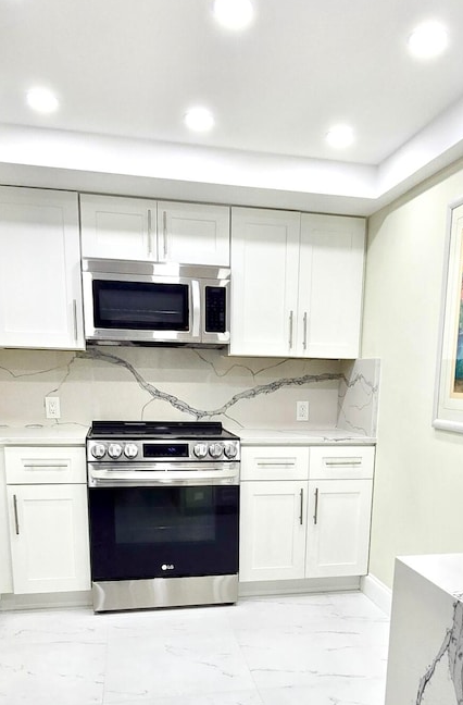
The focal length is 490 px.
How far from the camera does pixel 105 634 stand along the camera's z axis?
2.40 metres

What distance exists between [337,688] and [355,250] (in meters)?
2.32

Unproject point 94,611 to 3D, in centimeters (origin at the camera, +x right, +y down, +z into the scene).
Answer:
(-75, 142, 264)

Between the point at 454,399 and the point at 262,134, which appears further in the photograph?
the point at 262,134

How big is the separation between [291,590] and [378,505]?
2.45 feet

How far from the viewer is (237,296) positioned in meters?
2.90

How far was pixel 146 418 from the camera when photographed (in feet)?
10.4

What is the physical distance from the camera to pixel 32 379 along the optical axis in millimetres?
3099

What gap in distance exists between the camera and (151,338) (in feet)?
9.16

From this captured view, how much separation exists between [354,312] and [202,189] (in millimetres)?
1142

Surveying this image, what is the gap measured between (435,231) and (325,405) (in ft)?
4.71

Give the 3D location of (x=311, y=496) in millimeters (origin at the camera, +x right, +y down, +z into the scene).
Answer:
(469, 844, 2758)

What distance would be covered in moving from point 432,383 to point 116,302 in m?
1.71

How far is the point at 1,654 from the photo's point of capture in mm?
2239

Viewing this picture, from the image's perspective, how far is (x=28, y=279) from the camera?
2.79m

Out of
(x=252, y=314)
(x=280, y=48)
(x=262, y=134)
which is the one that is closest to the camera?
(x=280, y=48)

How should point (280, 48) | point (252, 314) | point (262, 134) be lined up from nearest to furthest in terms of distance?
1. point (280, 48)
2. point (262, 134)
3. point (252, 314)

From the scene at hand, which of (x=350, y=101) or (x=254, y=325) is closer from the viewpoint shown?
(x=350, y=101)

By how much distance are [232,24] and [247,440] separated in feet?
6.10

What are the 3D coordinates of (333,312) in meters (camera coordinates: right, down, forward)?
(0.63, -0.24, 2.99)

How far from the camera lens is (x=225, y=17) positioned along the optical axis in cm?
164

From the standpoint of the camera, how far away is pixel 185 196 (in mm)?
2793

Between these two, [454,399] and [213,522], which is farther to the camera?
[213,522]
